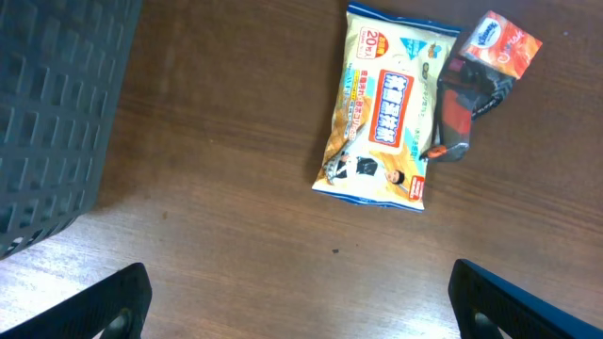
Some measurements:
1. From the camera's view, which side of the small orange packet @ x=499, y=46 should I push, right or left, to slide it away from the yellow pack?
Left
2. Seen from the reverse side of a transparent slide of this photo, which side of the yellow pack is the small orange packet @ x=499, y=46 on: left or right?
Left
